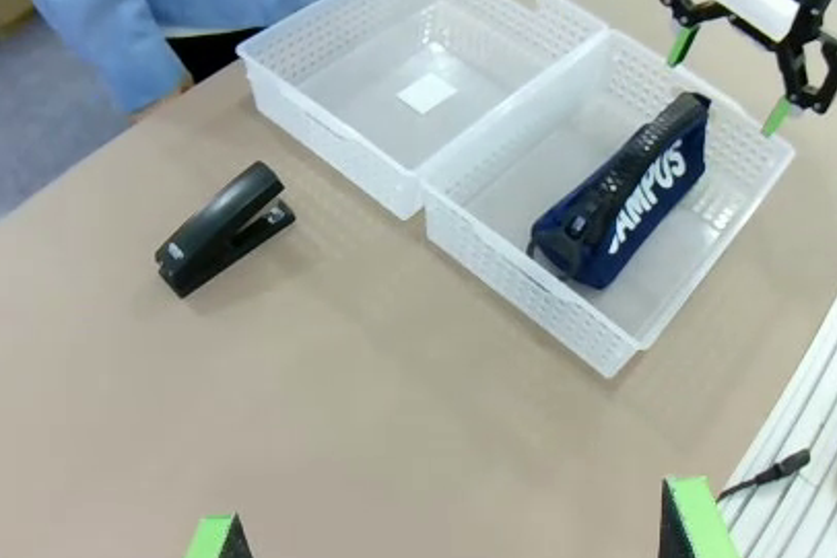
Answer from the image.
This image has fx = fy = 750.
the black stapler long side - 11.7 cm
